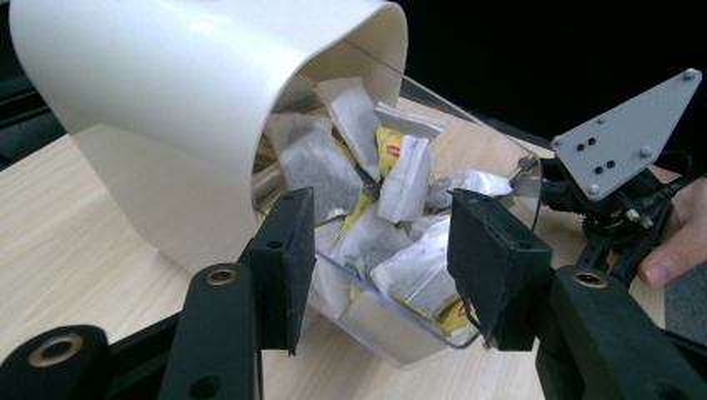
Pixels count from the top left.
Estimate the real-world distance between the surface at column 200, row 195 and the surface at column 671, row 209.
=> Approx. 306mm
Find the depth of the surface at column 200, row 195.
=> Approx. 159mm
Who's closer to the camera, the surface at column 2, row 180 or the surface at column 314, row 320?
=> The surface at column 314, row 320
Of the two, the surface at column 671, row 209 and the surface at column 494, row 115, which one is farther back?
=> The surface at column 494, row 115
